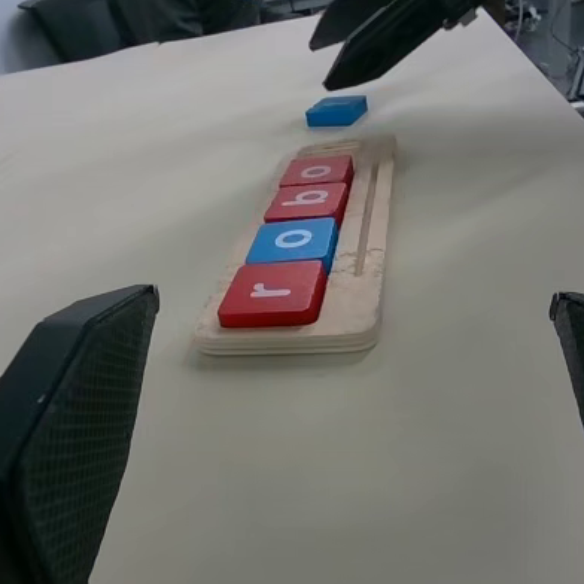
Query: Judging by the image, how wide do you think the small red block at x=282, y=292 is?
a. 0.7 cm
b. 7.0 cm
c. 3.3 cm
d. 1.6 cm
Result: c
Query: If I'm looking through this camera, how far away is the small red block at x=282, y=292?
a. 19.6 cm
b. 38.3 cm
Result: a
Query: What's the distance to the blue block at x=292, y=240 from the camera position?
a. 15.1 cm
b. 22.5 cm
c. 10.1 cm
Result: b
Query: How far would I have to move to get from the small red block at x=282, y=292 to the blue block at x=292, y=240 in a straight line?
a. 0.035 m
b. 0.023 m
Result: a
